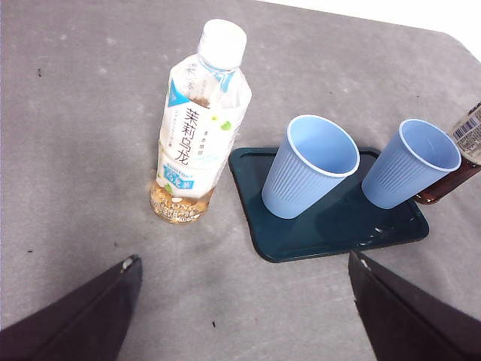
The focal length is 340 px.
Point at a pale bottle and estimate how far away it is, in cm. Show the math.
Pixel: (197, 128)
Edge pixels: (162, 115), (238, 127)
Size in pixels = sqrt((238 - 162)**2 + (127 - 115)**2) = 77 px
Actual size ~ 6.1 cm
Depth = focal length * actual size / size in pixels = 340 * 6.1 / 77 = 26.9 cm
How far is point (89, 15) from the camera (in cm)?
51.7
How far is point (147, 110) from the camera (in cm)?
44.6
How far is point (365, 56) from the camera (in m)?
0.727
